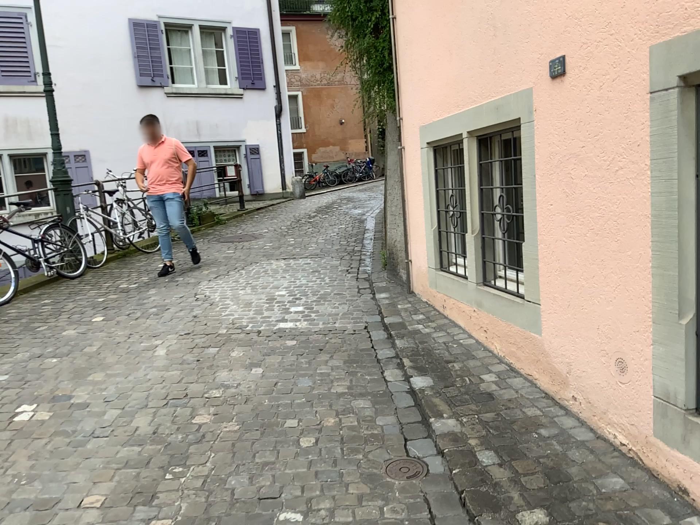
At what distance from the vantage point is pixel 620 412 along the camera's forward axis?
231 centimetres

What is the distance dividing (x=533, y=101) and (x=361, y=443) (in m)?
1.76

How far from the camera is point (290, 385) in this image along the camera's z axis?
3285mm

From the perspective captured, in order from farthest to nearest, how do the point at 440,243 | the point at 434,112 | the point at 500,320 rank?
the point at 440,243 > the point at 434,112 > the point at 500,320

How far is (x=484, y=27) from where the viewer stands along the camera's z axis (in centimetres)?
306

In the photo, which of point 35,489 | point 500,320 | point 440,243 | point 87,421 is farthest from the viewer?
point 440,243

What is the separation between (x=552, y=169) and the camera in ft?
8.46

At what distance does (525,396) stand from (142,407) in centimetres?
199

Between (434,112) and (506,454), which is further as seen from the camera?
(434,112)

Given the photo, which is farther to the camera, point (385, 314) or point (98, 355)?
point (385, 314)

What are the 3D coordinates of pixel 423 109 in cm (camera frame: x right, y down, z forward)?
(56, -107, 405)

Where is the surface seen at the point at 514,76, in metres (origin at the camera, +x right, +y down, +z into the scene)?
(0.82, -0.90, 2.81)

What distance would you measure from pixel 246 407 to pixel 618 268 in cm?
192

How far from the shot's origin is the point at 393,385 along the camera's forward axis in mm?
3188

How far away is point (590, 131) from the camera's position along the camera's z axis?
230 centimetres

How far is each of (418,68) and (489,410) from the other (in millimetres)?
2458

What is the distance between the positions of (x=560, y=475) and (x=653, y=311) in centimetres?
72

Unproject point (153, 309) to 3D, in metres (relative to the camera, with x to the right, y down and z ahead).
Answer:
(-1.62, 0.39, 4.93)

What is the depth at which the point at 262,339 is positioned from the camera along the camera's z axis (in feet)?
13.2

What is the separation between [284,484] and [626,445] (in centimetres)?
138

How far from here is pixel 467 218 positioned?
3.62 m

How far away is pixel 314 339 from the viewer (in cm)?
397

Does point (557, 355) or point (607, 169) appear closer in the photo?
point (607, 169)
